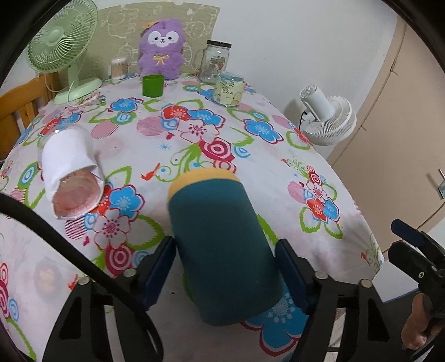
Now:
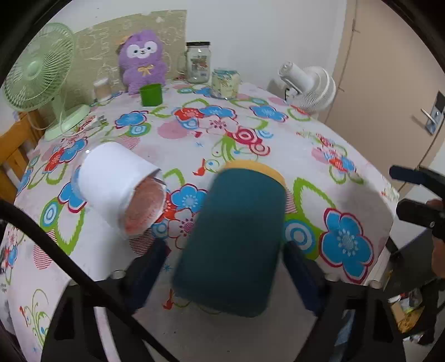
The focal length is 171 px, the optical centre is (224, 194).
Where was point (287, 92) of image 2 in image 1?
[304, 116]
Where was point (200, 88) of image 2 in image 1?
[207, 89]
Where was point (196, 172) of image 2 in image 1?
[144, 175]
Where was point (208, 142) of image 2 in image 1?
[175, 146]
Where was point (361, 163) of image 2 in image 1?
[349, 212]
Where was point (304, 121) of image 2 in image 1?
[300, 149]
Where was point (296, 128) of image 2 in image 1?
[285, 154]
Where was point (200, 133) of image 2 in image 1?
[173, 135]
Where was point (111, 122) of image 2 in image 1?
[108, 103]
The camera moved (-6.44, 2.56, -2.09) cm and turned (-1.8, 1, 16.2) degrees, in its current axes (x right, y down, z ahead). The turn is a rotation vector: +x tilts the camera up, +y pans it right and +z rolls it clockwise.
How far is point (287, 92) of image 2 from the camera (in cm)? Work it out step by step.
In image 1: (304, 116)
Lens distortion: too large to triangulate
Estimated depth ≈ 63.7 cm
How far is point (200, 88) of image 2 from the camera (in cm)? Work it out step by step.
In image 1: (207, 89)
Lens distortion: too large to triangulate
Estimated depth ≈ 40.2 cm
